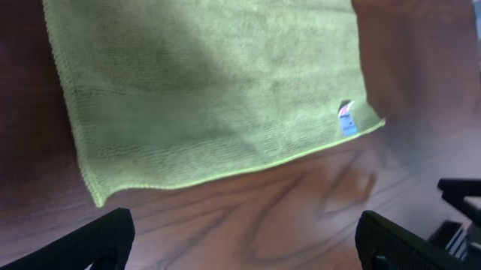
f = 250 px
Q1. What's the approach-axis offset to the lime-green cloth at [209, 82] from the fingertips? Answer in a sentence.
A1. The approach depth from the fingertips to the lime-green cloth is about 0.107 meters.

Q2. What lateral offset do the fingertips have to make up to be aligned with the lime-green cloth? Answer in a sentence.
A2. Taken left-right from the claw, the lime-green cloth is located 0.023 meters to the left.

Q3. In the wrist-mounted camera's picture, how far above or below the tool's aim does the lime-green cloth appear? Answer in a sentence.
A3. Viewed through the wrist-mounted camera, the lime-green cloth is displaced vertically from the gripper's boresight by 0.029 meters up.

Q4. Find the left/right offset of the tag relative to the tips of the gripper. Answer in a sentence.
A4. The arm's lateral step to align the jaws with the tag is 0.119 meters to the right.

